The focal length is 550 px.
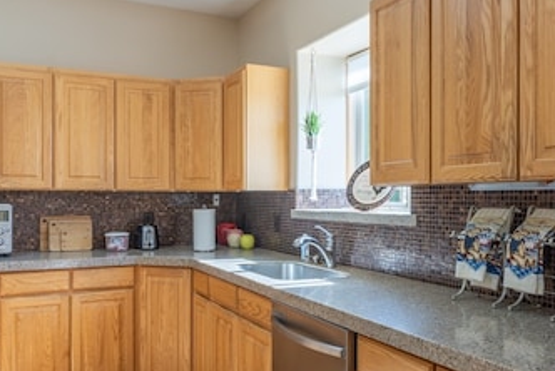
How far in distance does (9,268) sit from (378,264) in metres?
2.15

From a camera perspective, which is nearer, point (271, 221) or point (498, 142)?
point (498, 142)

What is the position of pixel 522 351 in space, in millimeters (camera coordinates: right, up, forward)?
(596, -404, 1278)

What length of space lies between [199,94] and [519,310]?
2871 millimetres

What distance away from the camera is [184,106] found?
405 cm

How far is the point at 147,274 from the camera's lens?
355cm

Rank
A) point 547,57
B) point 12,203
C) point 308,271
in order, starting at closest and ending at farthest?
point 547,57, point 308,271, point 12,203

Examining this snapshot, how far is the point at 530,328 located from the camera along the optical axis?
150 centimetres

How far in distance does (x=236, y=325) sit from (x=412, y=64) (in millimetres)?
1554

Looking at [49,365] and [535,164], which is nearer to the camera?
[535,164]

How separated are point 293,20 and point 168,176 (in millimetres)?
1418

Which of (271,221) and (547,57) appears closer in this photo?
(547,57)

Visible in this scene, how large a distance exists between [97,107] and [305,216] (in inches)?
64.8

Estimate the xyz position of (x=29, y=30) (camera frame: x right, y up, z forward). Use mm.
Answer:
(-1748, 1094, 4018)

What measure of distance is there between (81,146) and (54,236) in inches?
26.1

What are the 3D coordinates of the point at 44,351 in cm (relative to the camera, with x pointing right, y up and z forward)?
(-139, -100, 335)

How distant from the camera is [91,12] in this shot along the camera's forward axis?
166 inches

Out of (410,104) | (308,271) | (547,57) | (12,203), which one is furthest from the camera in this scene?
(12,203)

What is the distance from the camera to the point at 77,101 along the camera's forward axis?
12.5ft

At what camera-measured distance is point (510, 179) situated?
154 centimetres

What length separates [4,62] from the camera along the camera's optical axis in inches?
146

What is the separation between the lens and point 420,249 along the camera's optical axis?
2.39m

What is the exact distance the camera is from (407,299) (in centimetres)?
198
